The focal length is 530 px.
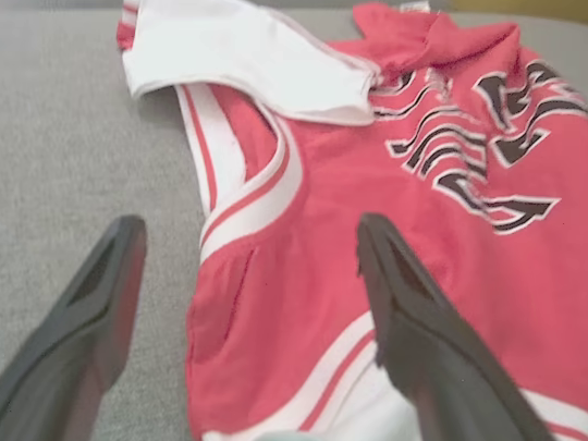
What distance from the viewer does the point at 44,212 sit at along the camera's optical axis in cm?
19.7

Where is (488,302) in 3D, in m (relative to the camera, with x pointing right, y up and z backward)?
(0.070, -0.029, -0.199)

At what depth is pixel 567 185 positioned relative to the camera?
0.797 feet

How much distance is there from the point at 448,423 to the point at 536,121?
0.24m

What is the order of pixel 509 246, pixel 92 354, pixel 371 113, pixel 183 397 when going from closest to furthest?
pixel 92 354 → pixel 183 397 → pixel 509 246 → pixel 371 113

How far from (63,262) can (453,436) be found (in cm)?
15.3

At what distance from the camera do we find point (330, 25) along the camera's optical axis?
0.40m

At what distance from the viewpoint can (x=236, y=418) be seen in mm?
150

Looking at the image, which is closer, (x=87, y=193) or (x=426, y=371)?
(x=426, y=371)

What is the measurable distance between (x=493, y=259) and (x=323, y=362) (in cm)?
8.8

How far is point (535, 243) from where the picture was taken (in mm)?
228

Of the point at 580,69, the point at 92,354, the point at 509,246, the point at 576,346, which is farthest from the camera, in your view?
the point at 580,69

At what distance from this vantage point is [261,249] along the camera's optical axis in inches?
7.11

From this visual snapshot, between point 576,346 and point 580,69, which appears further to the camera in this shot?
point 580,69

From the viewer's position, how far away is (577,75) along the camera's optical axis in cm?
42.3

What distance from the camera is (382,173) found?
24.5 cm

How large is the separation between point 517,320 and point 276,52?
6.84 inches

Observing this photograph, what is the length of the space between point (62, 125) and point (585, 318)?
228mm

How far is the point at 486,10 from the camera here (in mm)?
718

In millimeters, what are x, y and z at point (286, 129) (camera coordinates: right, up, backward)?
(-3, 42, -240)

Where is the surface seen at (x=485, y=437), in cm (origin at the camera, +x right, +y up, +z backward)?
(2.2, -2.5, -6.5)

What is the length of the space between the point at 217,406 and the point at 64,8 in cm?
46.9
